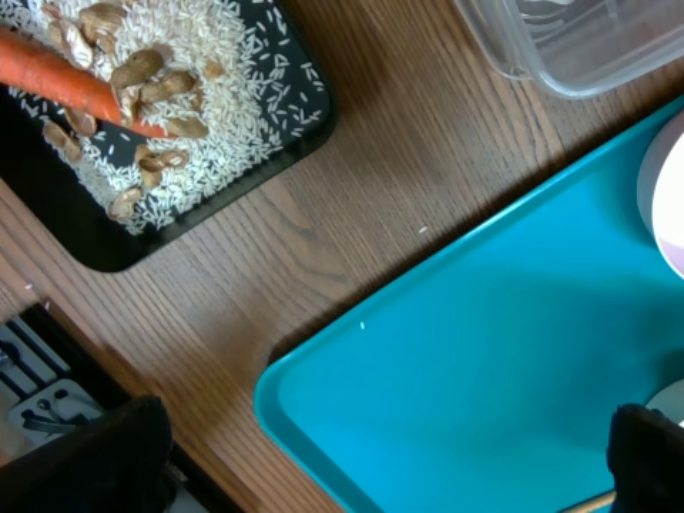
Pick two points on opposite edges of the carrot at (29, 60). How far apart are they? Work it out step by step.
True size ≈ 2.7 cm
Opposite edges: (19, 88), (37, 43)
Apparent size = √((37 − 19)² + (88 − 43)²) = 48 px
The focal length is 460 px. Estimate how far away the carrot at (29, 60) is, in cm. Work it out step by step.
Depth = focal length × true size ÷ apparent size = 460 × 2.7 ÷ 48 = 25.9 cm
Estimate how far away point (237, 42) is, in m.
0.260
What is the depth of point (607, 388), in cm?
34.6
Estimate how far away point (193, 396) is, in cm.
35.9
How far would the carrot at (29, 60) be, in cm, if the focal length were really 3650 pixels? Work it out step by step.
Depth = focal length × true size ÷ apparent size = 3650 × 2.7 ÷ 48 = 205.3 cm
